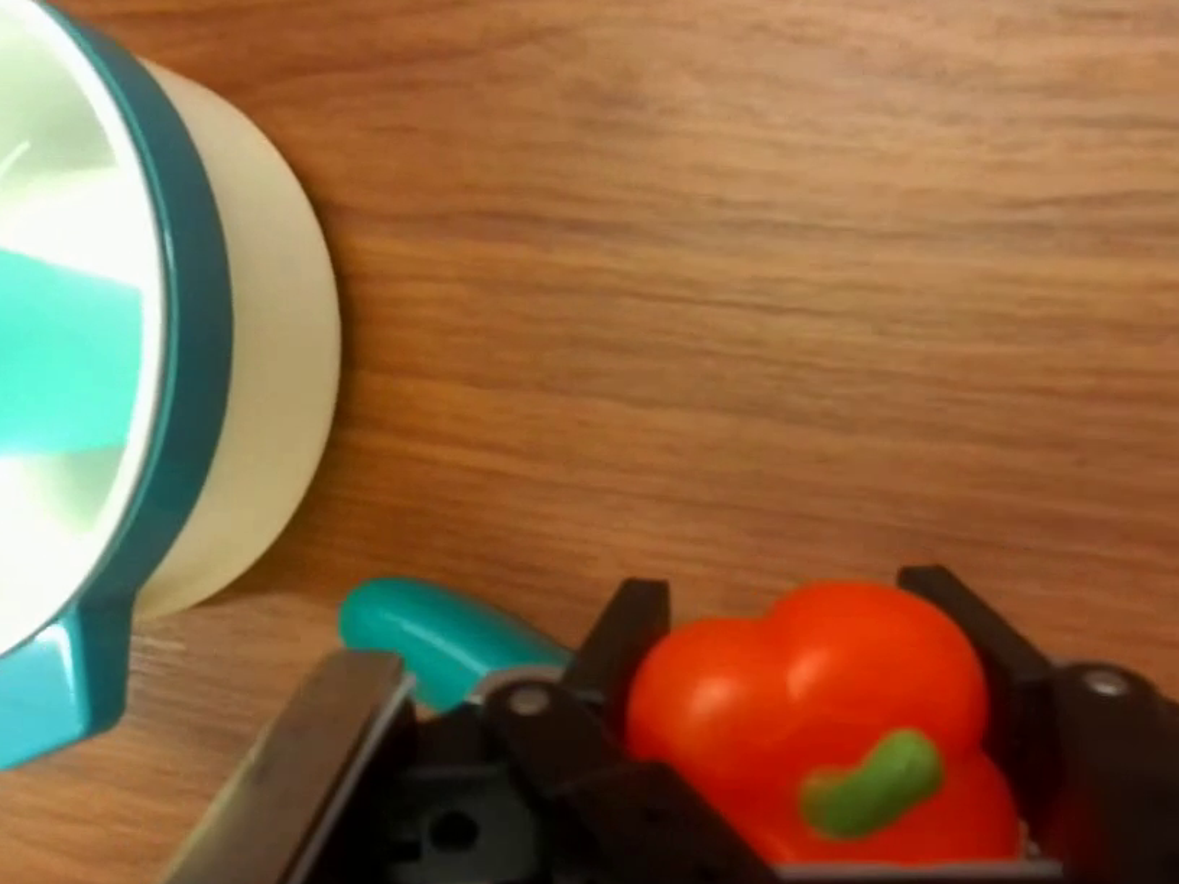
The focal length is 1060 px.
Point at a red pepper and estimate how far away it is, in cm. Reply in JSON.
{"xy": [809, 705], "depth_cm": 12.3}
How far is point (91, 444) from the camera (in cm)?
22.6
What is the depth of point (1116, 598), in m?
0.178
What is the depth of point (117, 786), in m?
0.259
